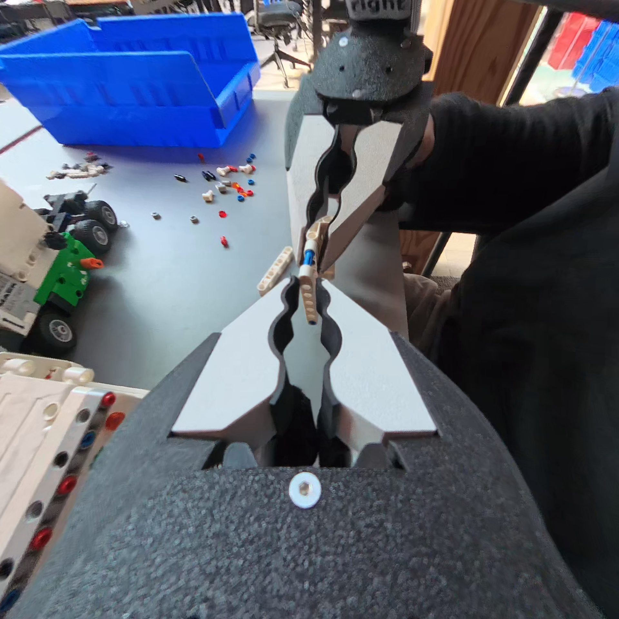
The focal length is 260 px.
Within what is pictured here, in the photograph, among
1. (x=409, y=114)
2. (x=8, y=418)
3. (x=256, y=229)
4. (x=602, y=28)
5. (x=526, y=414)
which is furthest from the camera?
(x=602, y=28)

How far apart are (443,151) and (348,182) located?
15.6 cm

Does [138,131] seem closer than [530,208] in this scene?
No

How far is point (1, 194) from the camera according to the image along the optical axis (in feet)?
0.549

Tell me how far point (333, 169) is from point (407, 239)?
0.776 meters

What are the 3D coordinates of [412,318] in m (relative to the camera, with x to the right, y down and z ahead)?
(0.135, 0.012, 0.338)

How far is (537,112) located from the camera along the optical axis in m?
0.255

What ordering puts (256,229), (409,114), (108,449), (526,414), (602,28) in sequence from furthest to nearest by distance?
(602,28) → (256,229) → (526,414) → (409,114) → (108,449)

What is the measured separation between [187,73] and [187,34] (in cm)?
22.1

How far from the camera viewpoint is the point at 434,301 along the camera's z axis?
0.366m

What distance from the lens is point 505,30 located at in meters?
0.487

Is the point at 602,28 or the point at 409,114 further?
the point at 602,28

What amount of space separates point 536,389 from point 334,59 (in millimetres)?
275

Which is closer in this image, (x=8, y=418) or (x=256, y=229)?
(x=8, y=418)

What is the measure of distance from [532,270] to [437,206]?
0.371ft

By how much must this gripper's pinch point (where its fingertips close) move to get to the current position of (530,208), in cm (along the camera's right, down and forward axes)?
(24.2, -9.7, 13.2)

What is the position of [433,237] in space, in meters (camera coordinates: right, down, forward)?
(0.412, -0.241, 0.866)

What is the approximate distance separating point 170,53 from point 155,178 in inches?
5.13

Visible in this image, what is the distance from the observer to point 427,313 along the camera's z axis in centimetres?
34.4

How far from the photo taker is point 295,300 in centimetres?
12.6

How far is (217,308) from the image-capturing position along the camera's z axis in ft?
0.711

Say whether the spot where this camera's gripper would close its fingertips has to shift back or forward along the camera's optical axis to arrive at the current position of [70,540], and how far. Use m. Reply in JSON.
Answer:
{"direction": "back", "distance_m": 0.107}

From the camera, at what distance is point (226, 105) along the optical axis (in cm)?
34.4

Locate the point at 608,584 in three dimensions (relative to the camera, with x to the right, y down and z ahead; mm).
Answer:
(158, 145, 137)

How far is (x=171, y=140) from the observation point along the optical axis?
0.376 m

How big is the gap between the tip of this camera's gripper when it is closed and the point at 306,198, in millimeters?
59

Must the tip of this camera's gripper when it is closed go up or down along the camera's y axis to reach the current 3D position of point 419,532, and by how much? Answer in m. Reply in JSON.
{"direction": "down", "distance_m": 0.053}
